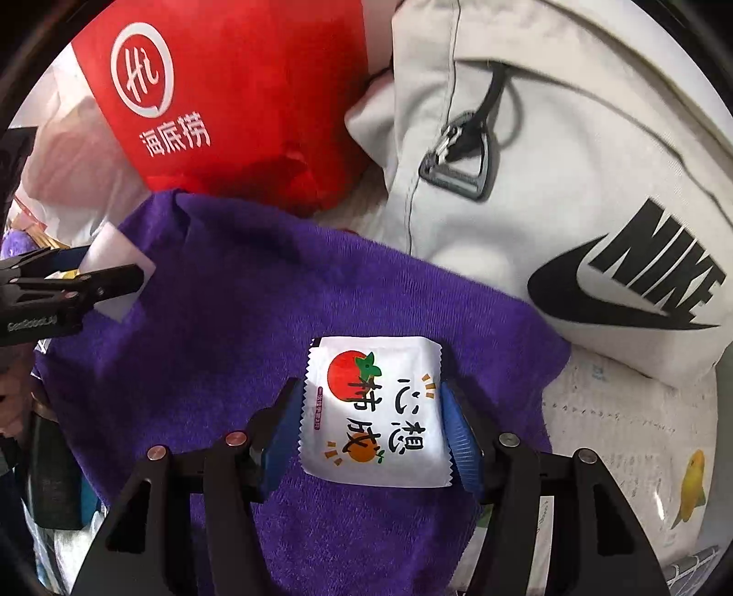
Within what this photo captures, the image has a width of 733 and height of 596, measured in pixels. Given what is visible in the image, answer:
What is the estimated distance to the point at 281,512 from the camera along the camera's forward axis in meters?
0.108

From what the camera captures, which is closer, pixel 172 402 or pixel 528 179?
pixel 528 179

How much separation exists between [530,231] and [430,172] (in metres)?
0.050

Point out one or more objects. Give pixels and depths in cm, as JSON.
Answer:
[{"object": "purple towel", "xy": [220, 330], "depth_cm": 15.8}, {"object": "packet", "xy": [373, 412], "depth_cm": 10.8}]

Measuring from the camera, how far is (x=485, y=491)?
0.061 metres

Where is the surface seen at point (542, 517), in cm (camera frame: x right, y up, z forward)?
(9.0, -10.9, 10.0)

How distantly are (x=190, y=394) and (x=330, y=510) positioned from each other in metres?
0.104

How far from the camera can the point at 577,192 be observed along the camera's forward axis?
0.268 feet

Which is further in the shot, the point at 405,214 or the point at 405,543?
the point at 405,214

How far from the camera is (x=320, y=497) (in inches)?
4.41

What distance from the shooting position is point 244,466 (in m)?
0.066

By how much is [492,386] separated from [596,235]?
0.258 feet

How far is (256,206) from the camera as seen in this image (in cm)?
16.4

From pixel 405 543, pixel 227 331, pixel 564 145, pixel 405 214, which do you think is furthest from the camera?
pixel 227 331

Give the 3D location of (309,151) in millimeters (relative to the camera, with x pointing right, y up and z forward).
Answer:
(-38, 96, 147)

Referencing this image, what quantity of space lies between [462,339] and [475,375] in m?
0.019

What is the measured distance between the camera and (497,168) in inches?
3.79

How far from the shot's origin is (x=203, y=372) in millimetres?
146
